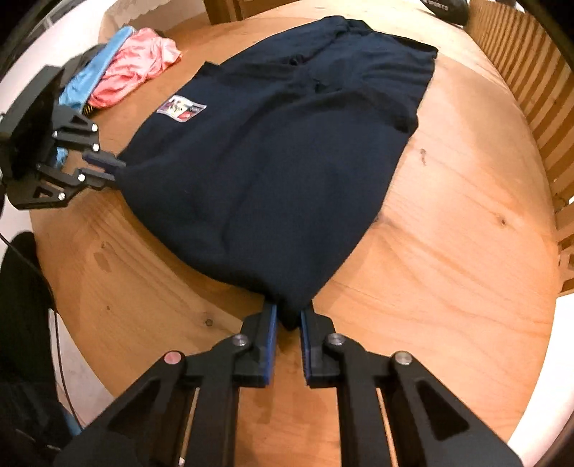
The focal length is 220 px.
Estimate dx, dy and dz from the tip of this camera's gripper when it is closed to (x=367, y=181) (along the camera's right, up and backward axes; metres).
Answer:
(0.050, 0.074, -0.002)

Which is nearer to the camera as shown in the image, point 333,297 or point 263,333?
point 263,333

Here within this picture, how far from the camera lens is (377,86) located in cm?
16.0

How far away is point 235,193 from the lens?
0.139 m

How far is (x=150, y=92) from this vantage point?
242 millimetres

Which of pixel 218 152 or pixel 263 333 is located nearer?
pixel 263 333

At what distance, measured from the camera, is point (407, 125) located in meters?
0.150

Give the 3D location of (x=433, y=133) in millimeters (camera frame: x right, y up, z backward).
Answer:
(146, 107, -166)

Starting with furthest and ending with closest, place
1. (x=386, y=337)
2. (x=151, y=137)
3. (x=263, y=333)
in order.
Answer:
1. (x=151, y=137)
2. (x=386, y=337)
3. (x=263, y=333)

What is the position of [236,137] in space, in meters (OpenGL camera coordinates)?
(-0.039, 0.079, -0.152)

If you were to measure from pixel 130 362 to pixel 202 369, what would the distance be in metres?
0.119

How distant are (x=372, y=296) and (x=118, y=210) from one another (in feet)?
0.730

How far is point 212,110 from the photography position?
0.545 ft

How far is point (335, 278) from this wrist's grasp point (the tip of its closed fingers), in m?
0.031

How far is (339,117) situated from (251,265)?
131 millimetres

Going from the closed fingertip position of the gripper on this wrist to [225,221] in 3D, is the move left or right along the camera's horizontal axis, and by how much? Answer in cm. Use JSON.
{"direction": "left", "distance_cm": 4.0}

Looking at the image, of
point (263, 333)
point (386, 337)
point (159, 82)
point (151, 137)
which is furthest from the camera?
point (159, 82)

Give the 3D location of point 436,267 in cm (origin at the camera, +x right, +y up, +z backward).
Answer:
(10.4, -1.8, -12.8)

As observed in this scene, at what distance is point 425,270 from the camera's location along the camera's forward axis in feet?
0.421

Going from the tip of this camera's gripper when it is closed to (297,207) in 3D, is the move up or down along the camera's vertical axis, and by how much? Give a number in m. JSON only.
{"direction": "up", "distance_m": 0.056}

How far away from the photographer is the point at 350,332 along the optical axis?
120 millimetres

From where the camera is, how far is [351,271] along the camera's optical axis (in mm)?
131

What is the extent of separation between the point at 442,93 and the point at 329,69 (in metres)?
0.166

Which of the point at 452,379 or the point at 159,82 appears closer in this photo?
the point at 452,379

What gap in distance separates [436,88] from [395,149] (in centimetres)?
18.6

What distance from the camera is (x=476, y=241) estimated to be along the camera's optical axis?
0.131m

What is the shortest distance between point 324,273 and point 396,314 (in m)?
0.056
